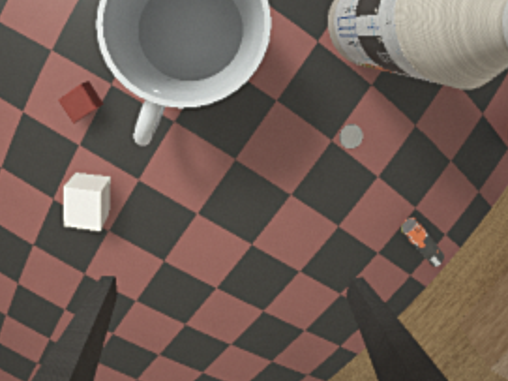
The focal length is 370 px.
> Distance the end effector must still advance to draw even with the block at (81, 102) in centimetres? Number only.
16
> Distance the end effector must still advance to draw even with the coin in centimetres? Number only.
18
> Distance the end effector must still advance to draw even with the mug in centimetres? Number only.
18
